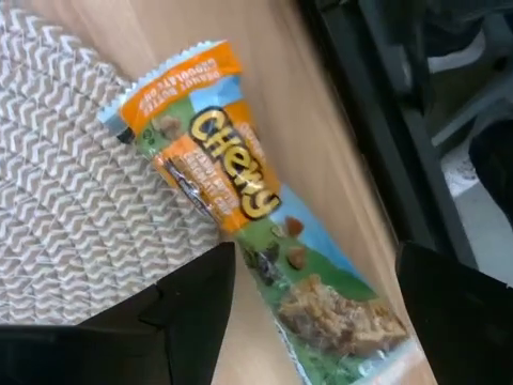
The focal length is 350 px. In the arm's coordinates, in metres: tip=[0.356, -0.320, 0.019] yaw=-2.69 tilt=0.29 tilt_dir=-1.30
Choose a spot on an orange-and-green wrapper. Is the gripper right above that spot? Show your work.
Orange-and-green wrapper: at (250, 215)
Where the gripper would land: (293, 236)
Gap right in the picture: about -0.018 m
Gap up in the picture: about 0.012 m
Picture right, in the arm's axes = (cos(yaw), sin(yaw)) = (cos(-2.69), sin(-2.69)) = (-0.900, -0.436)
Picture up, in the arm's axes = (-sin(yaw), cos(yaw)) = (0.436, -0.900)
Move = gap right * picture right + gap up * picture up = -0.018 * (-0.900, -0.436) + 0.012 * (0.436, -0.900) = (0.021, -0.003) m
New position = tip + move = (0.356, -0.320) + (0.021, -0.003) = (0.377, -0.323) m
Length of the move = sqrt(0.021^2 + (-0.003)^2) = 0.021 m
Lined up (within 0.02 m)? 0.021 >= 0.02, so no
